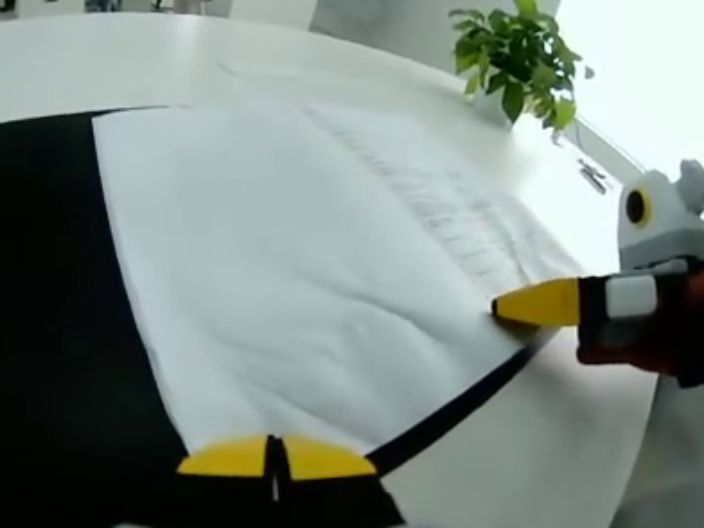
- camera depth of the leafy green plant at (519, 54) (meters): 0.759
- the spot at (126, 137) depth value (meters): 0.226
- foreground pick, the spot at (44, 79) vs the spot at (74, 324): spot at (74, 324)
